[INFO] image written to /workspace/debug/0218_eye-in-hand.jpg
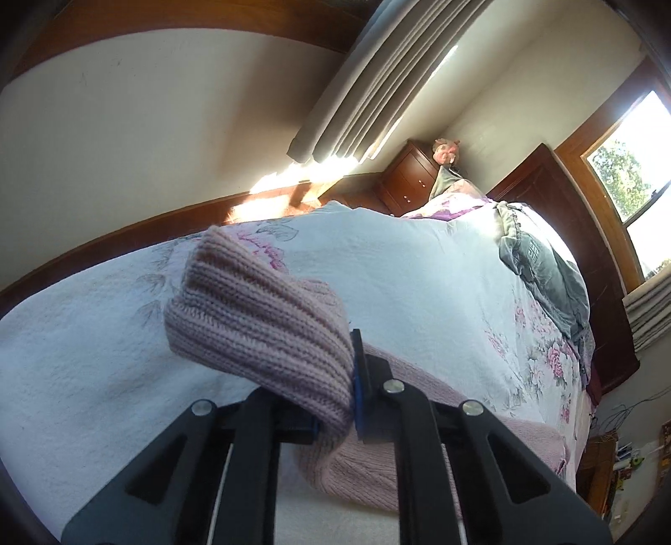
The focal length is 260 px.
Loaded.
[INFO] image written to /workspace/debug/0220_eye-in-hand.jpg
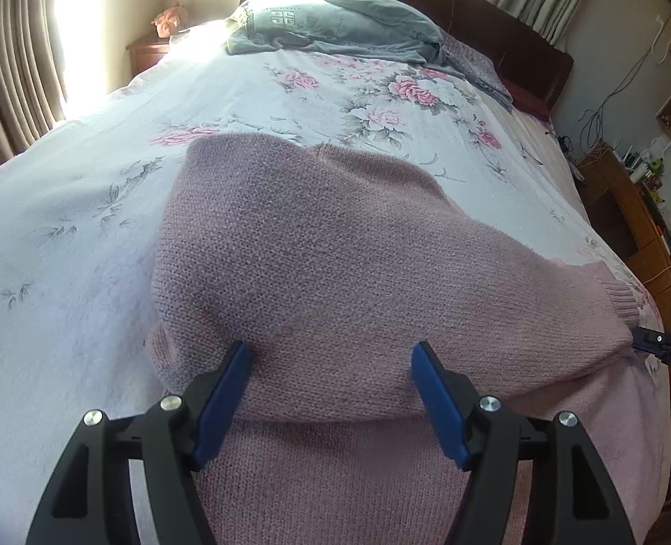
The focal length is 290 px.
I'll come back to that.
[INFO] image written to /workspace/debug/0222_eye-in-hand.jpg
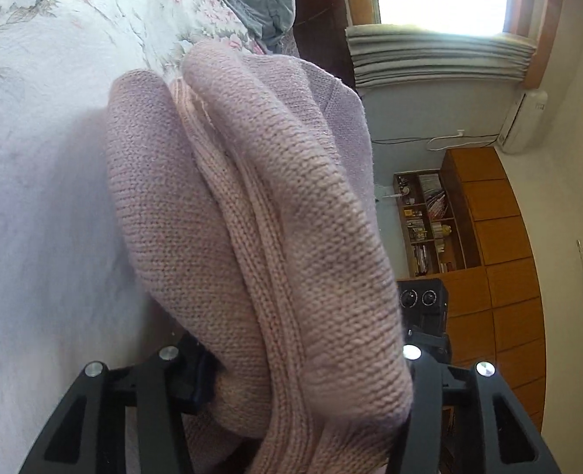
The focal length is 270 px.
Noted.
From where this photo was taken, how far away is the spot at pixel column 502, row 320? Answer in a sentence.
Along the camera's viewing axis, the spot at pixel column 502, row 320 is 1.652m out.
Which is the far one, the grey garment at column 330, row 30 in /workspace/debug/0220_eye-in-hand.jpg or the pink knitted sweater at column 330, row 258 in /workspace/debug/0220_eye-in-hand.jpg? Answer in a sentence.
From the camera's viewpoint, the farther of the grey garment at column 330, row 30 in /workspace/debug/0220_eye-in-hand.jpg and the pink knitted sweater at column 330, row 258 in /workspace/debug/0220_eye-in-hand.jpg is the grey garment.
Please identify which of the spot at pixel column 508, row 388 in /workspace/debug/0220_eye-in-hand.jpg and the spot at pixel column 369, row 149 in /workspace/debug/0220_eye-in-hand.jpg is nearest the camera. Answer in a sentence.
Between the spot at pixel column 508, row 388 in /workspace/debug/0220_eye-in-hand.jpg and the spot at pixel column 369, row 149 in /workspace/debug/0220_eye-in-hand.jpg, the one that comes first in depth is the spot at pixel column 508, row 388 in /workspace/debug/0220_eye-in-hand.jpg.
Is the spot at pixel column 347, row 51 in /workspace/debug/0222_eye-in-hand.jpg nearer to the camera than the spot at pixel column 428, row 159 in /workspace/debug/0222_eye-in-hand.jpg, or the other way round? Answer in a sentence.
When the spot at pixel column 428, row 159 in /workspace/debug/0222_eye-in-hand.jpg and the spot at pixel column 347, row 51 in /workspace/debug/0222_eye-in-hand.jpg are compared by distance to the camera, the closer is the spot at pixel column 347, row 51 in /workspace/debug/0222_eye-in-hand.jpg.
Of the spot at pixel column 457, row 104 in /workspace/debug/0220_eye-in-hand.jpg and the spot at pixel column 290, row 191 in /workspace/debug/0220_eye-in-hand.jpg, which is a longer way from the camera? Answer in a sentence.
Of the spot at pixel column 457, row 104 in /workspace/debug/0220_eye-in-hand.jpg and the spot at pixel column 290, row 191 in /workspace/debug/0220_eye-in-hand.jpg, the more distant from the viewpoint is the spot at pixel column 457, row 104 in /workspace/debug/0220_eye-in-hand.jpg.
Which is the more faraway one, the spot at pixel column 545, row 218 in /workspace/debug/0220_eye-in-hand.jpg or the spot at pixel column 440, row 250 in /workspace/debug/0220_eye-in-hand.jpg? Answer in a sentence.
Comparing how far the spot at pixel column 545, row 218 in /workspace/debug/0220_eye-in-hand.jpg and the spot at pixel column 440, row 250 in /workspace/debug/0220_eye-in-hand.jpg are from the camera, the farther is the spot at pixel column 545, row 218 in /workspace/debug/0220_eye-in-hand.jpg.
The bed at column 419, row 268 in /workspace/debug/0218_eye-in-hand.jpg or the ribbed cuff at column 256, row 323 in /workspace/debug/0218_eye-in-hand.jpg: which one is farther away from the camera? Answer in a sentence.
Of the bed at column 419, row 268 in /workspace/debug/0218_eye-in-hand.jpg and the ribbed cuff at column 256, row 323 in /workspace/debug/0218_eye-in-hand.jpg, the more distant from the viewpoint is the bed.
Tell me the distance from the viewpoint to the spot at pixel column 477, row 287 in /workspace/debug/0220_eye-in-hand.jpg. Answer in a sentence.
The spot at pixel column 477, row 287 in /workspace/debug/0220_eye-in-hand.jpg lies at roughly 0.152m from the camera.
